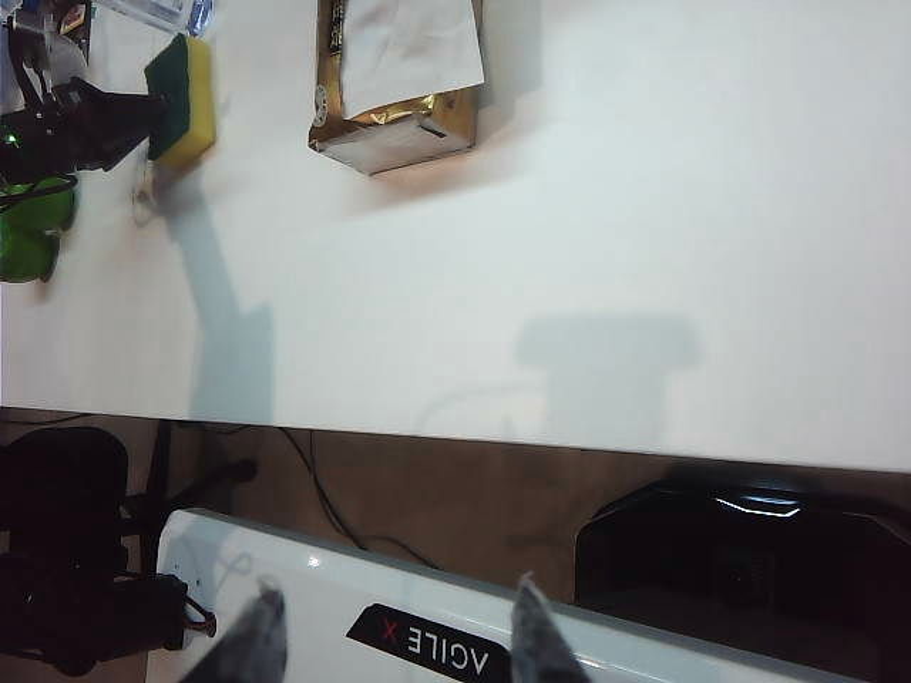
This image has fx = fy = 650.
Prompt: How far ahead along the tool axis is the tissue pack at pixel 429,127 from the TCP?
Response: Something like 31.5 cm.

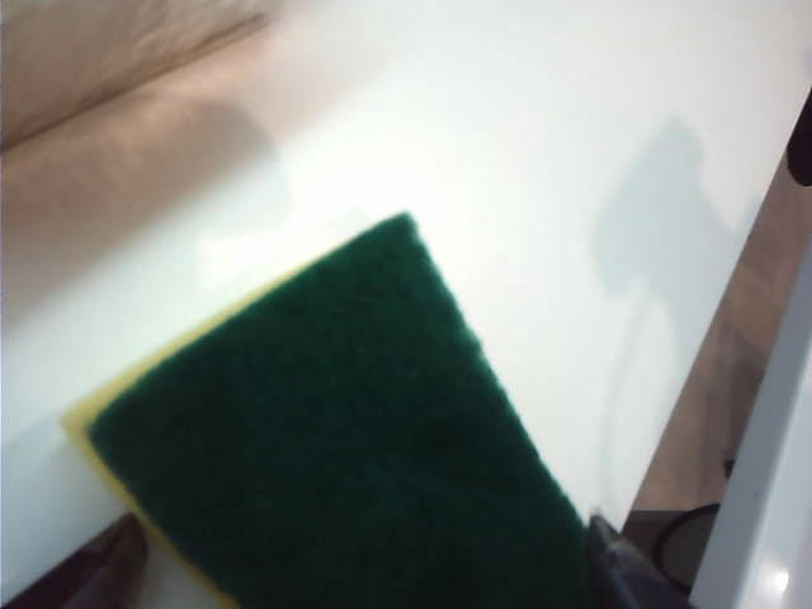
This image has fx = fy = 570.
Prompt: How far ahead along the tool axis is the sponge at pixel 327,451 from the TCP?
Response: Something like 2.6 cm.

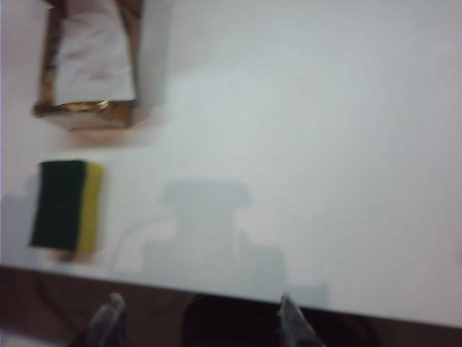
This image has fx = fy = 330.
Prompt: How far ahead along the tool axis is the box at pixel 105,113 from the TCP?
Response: Something like 26.4 cm.

